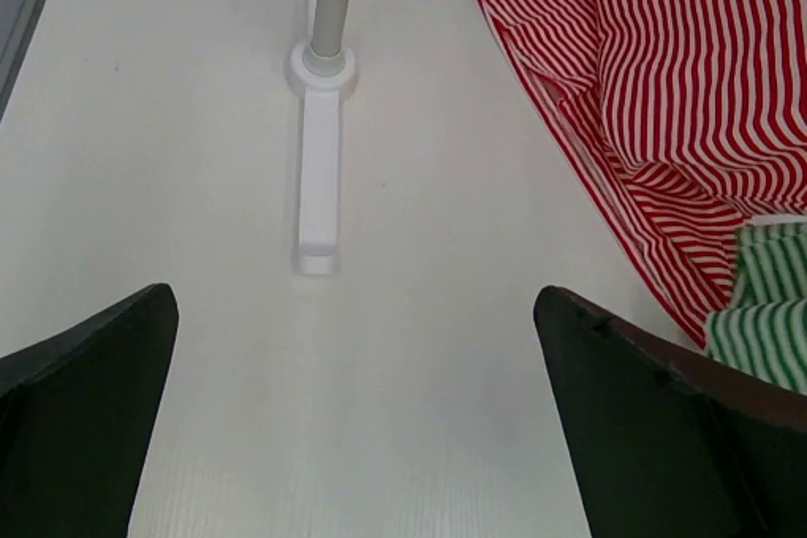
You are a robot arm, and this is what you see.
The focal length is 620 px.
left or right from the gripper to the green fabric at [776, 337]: Right.
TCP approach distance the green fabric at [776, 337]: 12.2 centimetres.
